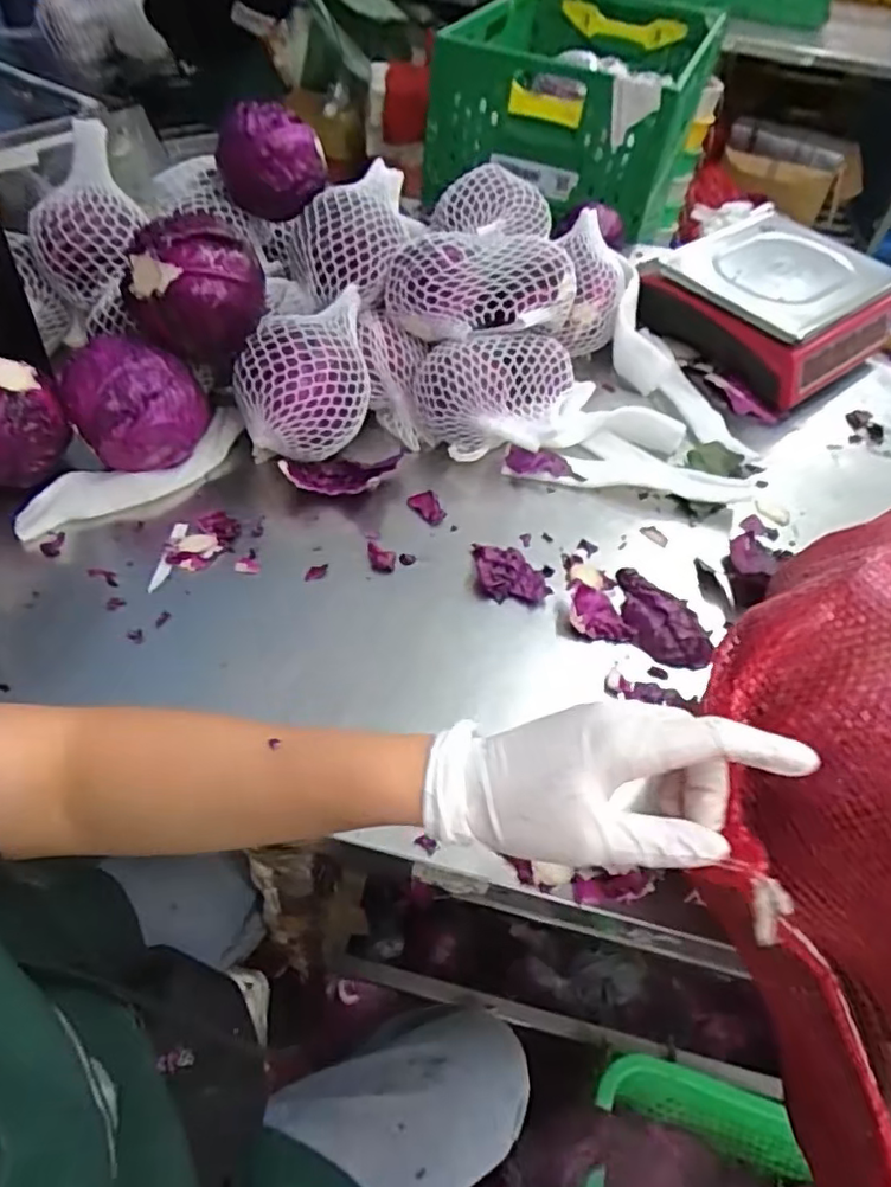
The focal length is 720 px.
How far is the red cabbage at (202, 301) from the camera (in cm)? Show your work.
Edges: (195, 213), (195, 365)
True size ≈ 15.2 cm
Apparent size = 365 − 213 = 152 px
Depth = focal length × true size / apparent size = 720 × 15.2 / 152 = 72.0 cm
